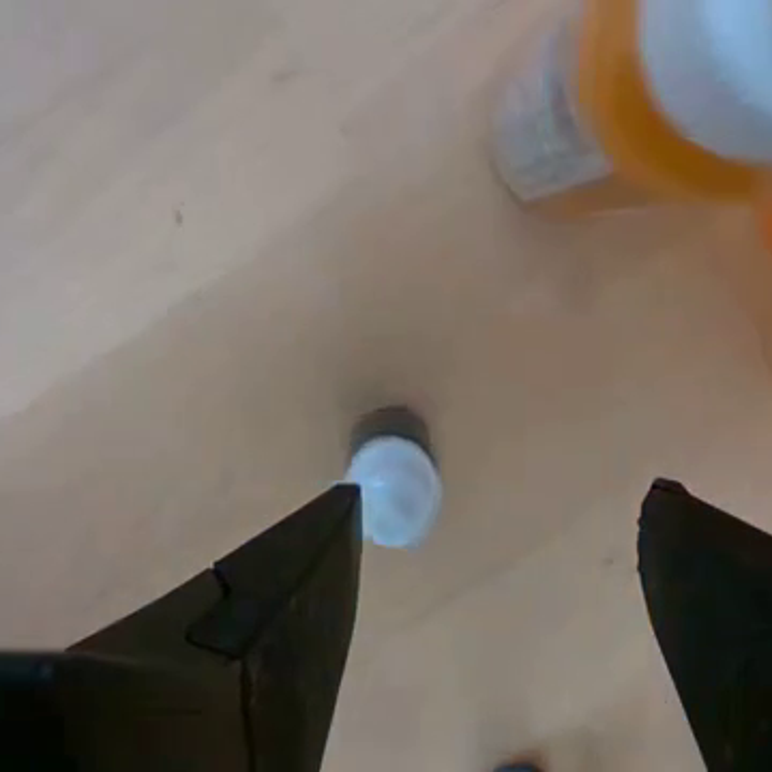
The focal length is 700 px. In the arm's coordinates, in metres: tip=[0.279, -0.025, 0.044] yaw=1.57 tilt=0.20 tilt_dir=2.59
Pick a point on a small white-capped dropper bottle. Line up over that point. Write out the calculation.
Small white-capped dropper bottle: pixel (393, 481)
Spot straight below the gripper: (436, 437)
Error right in the image ≈ -0.012 m
Error up in the image ≈ -0.002 m
Image right, in the arm's axes = (cos(yaw), sin(yaw)) = (cos(1.57), sin(1.57)) = (0.001, 1.000)
Image up, in the arm's axes = (-sin(yaw), cos(yaw)) = (-1.000, 0.001)
Move = error right × image right + error up × image up = -0.012 × (0.001, 1.000) + (-0.002) × (-1.000, 0.001) = (0.002, -0.012) m
Goal = tip + move = (0.279, -0.025) + (0.002, -0.012) = (0.281, -0.037) m
Distance to move = √(0.002² + (-0.012)²) = 0.012 m
Lined up before the move (within 0.02 m)? 0.012 < 0.02, so yes
